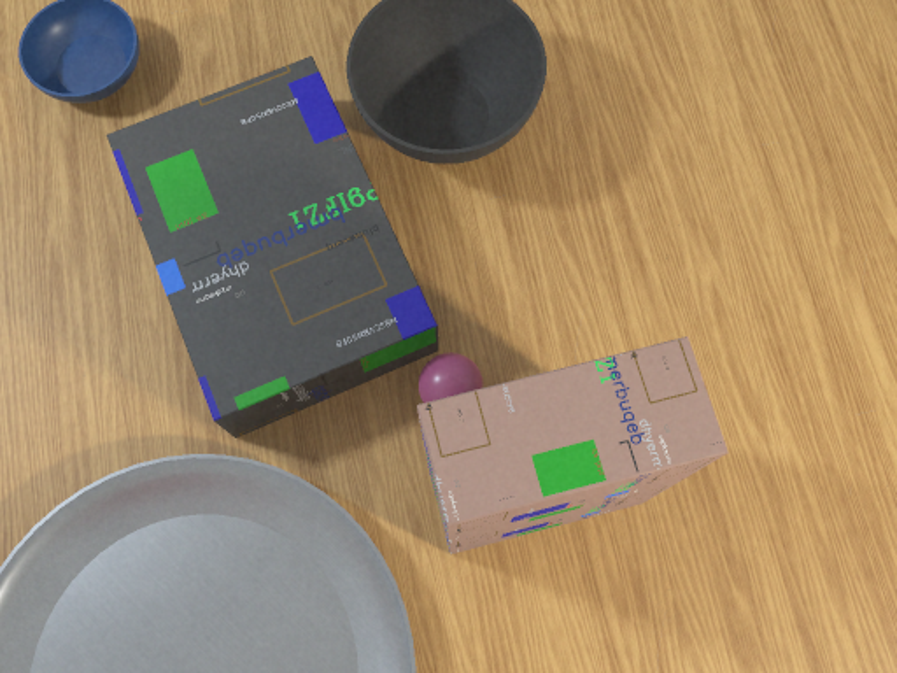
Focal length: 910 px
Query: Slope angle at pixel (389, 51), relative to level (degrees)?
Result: 60°
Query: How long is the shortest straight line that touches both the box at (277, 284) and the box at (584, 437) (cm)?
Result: 6.8 cm
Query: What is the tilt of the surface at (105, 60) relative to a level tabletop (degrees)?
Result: 0°
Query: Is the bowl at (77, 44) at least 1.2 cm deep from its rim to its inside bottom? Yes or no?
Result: yes
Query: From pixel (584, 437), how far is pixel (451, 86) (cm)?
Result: 34.3 cm
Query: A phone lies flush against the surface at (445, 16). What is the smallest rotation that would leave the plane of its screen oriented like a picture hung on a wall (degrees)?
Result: 25°
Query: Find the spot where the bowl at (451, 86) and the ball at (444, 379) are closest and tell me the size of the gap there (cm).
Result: 12.0 cm
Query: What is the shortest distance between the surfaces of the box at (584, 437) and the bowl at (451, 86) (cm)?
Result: 17.4 cm
